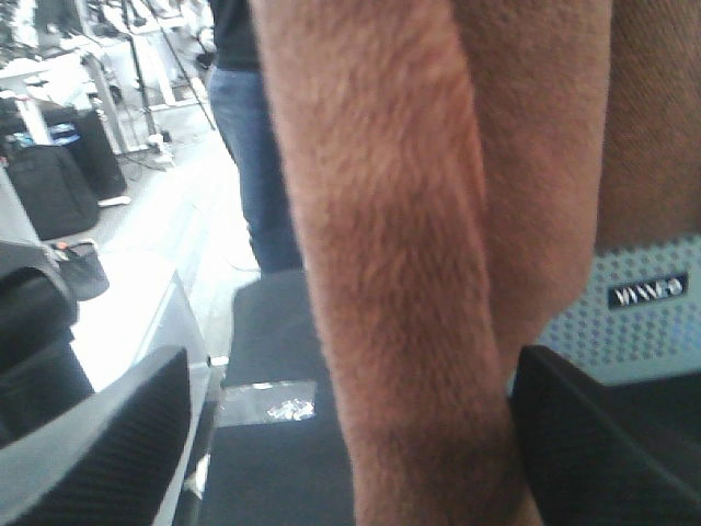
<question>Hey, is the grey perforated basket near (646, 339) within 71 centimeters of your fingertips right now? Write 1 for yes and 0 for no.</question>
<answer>1</answer>
